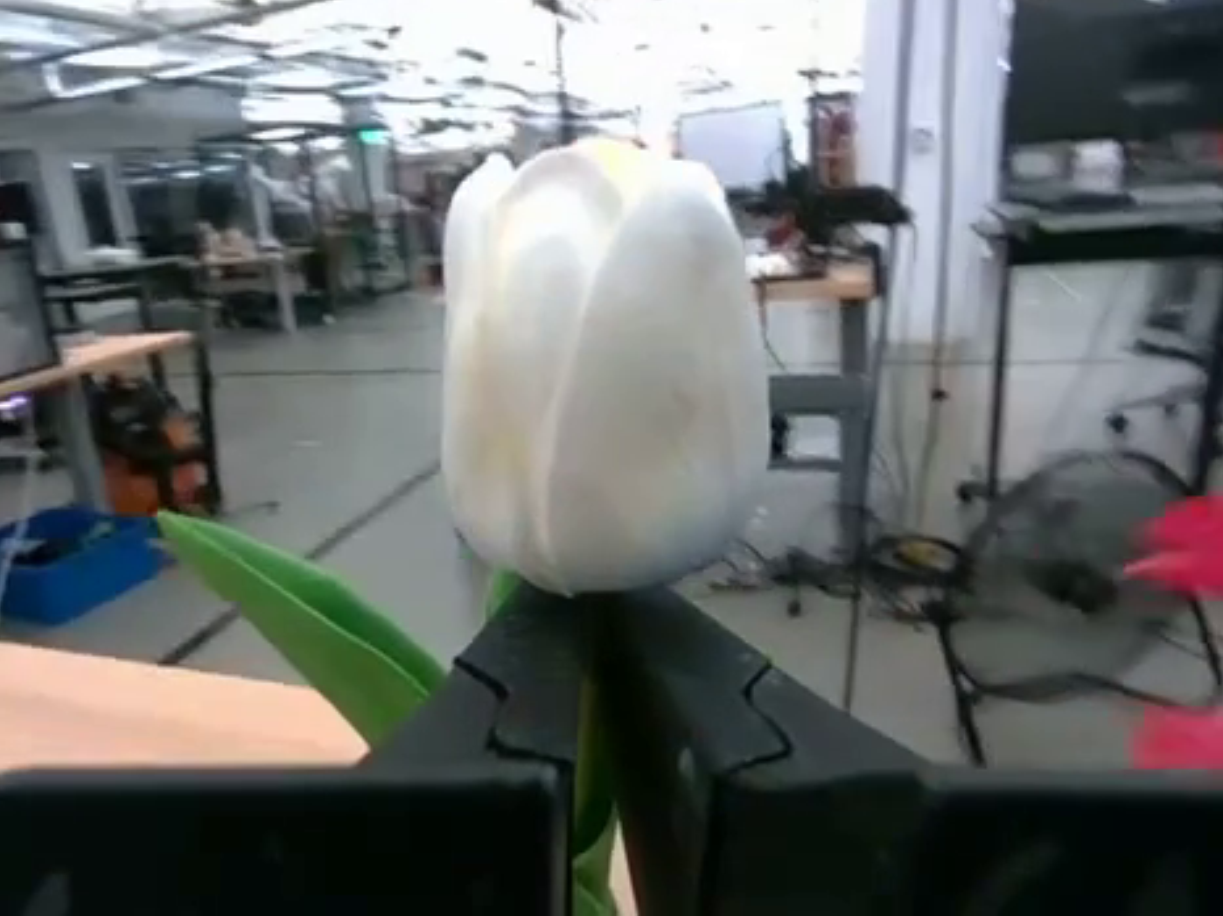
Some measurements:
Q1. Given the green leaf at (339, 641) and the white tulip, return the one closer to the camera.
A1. The white tulip is the nearer one.

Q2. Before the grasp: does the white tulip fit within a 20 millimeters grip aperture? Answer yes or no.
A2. No.

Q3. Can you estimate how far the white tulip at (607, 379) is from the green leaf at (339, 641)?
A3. Around 53 millimeters.

